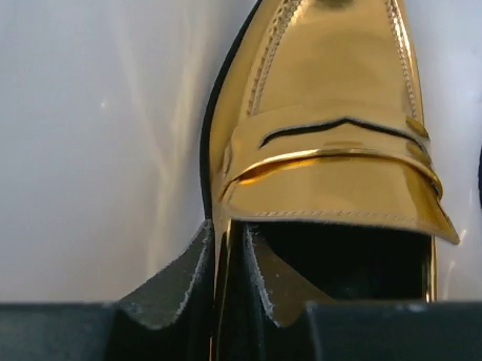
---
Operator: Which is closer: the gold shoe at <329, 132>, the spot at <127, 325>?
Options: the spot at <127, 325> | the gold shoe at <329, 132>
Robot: the spot at <127, 325>
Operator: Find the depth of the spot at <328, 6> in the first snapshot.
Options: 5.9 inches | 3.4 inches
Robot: 5.9 inches
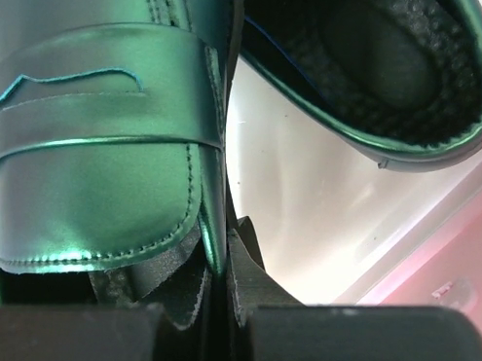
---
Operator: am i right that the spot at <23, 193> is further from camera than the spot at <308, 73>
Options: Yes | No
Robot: No
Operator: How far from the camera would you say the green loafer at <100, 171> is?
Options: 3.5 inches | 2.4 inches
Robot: 3.5 inches
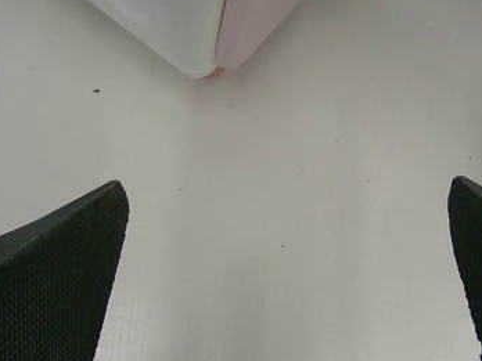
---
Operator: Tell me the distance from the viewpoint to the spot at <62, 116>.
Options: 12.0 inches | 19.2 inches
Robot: 19.2 inches
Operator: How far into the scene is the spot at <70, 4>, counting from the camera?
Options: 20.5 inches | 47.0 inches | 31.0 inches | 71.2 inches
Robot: 20.5 inches
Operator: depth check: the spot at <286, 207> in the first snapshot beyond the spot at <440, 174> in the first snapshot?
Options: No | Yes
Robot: No
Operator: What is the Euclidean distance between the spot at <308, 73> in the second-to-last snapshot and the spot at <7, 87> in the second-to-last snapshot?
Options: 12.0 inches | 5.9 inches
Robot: 5.9 inches
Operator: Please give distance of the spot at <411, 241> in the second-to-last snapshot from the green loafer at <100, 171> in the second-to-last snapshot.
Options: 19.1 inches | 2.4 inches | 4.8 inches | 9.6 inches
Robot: 9.6 inches
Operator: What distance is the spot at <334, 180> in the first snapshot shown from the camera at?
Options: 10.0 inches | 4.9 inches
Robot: 4.9 inches
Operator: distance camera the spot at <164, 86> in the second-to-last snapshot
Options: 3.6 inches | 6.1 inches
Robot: 3.6 inches
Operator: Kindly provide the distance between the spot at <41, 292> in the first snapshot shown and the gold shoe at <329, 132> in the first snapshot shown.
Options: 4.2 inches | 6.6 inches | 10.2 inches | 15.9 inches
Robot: 4.2 inches
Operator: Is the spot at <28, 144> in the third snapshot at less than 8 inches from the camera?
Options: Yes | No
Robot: No
